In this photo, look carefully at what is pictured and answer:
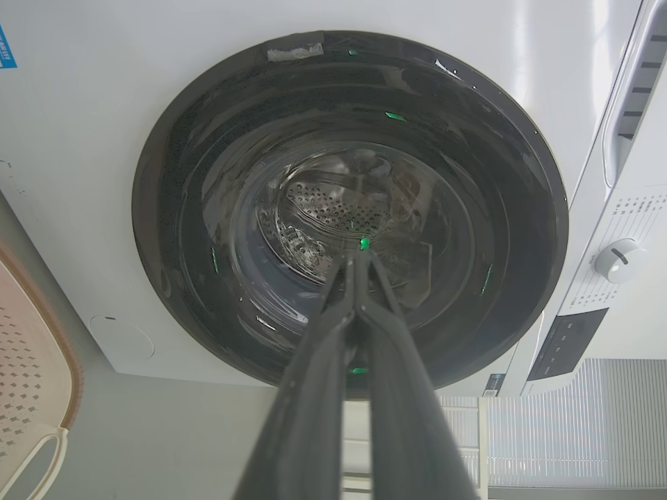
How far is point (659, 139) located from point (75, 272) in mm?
788

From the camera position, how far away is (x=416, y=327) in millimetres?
488

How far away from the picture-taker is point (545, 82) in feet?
0.98

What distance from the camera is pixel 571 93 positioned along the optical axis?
0.31 m

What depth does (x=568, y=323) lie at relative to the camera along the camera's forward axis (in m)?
0.49

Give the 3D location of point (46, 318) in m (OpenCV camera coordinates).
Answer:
(-0.323, 0.077, 0.404)

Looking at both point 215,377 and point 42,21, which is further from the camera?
point 215,377

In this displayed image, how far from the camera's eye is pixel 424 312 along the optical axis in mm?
485

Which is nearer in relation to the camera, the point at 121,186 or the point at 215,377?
the point at 121,186

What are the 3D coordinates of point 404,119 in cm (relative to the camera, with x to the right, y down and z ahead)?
(6.7, -12.4, 31.4)

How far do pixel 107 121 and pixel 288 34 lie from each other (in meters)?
0.23

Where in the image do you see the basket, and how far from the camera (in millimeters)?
[23, 362], 425 millimeters

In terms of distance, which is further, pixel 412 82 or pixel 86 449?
pixel 86 449

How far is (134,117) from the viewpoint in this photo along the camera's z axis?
38.5cm

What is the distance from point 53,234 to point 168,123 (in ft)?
0.98

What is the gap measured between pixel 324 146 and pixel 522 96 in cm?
20.1

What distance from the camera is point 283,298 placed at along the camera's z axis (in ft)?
1.70

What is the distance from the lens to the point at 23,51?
363 millimetres
